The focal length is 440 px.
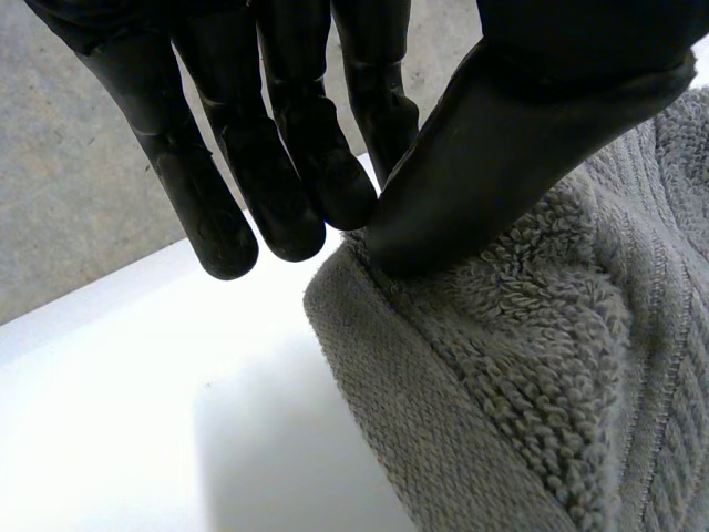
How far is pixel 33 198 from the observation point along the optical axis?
50.1 centimetres

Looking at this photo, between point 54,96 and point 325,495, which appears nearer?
point 325,495

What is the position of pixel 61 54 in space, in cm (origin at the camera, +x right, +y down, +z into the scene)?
(-32.5, -23.8, 47.7)

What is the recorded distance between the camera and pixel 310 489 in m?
0.176

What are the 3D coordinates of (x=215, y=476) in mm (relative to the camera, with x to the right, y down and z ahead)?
(-64, 94, 196)

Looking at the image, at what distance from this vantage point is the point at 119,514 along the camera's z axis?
0.193 m

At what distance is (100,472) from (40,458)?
5.6 cm

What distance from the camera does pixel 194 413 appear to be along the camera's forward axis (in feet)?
0.783

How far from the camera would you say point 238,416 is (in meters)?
0.227

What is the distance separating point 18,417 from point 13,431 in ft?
0.054

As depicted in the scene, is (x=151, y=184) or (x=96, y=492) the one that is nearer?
(x=96, y=492)

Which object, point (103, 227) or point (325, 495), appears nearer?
point (325, 495)

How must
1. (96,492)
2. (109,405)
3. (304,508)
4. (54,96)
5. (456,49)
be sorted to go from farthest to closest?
(456,49) > (54,96) > (109,405) > (96,492) > (304,508)

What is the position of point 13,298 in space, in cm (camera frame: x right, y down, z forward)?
(-41.1, 3.5, 51.8)

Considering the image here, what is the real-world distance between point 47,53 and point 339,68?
35.1 centimetres

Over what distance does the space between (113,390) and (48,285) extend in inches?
13.08

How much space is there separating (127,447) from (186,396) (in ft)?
0.128

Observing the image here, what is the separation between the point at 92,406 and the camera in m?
0.278

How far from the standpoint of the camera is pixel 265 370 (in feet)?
0.833

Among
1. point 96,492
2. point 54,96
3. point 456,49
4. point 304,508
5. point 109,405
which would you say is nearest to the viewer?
point 304,508

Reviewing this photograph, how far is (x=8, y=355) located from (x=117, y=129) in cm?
27.7

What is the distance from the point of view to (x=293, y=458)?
7.55 inches

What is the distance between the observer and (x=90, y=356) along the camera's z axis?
34.4cm
